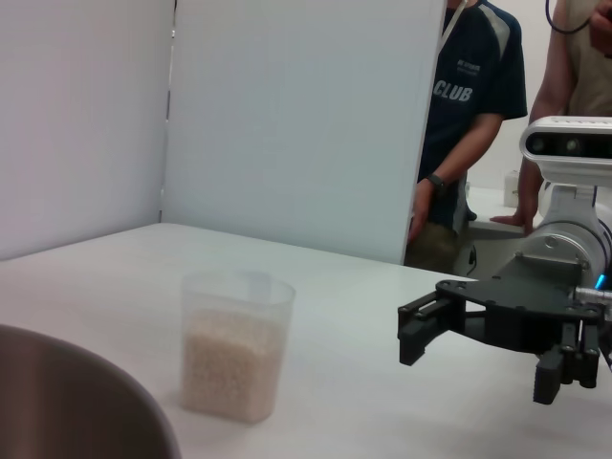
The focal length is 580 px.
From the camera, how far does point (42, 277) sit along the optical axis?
1.914 feet

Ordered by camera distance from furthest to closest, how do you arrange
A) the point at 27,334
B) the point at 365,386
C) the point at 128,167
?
the point at 128,167
the point at 365,386
the point at 27,334

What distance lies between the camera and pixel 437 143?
143.1 cm

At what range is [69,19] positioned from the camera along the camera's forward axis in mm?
658

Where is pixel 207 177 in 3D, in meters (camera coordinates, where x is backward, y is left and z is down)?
(-0.904, 0.142, -0.085)

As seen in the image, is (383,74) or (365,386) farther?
(383,74)

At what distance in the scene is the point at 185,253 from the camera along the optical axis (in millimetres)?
744

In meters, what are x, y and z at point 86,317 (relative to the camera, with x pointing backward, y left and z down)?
(-0.494, 0.179, 0.073)

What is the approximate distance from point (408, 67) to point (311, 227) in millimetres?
262

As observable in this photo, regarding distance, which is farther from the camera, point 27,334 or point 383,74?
point 383,74

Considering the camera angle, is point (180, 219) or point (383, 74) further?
point (180, 219)

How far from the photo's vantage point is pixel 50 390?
308 millimetres

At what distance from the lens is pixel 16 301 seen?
1.681ft

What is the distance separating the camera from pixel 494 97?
1.403 metres

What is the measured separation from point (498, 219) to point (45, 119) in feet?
4.576

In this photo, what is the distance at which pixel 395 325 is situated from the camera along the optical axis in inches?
22.06

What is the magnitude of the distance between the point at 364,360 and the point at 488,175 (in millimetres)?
2053

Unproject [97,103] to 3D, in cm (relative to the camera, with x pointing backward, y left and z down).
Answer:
(-73.2, 25.2, -16.0)

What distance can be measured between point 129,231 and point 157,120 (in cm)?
17.8

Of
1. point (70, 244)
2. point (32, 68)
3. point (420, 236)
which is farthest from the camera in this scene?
point (420, 236)

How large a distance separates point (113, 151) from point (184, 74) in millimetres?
184

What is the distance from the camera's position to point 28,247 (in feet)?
2.170

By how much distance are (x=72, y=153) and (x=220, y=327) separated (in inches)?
17.78
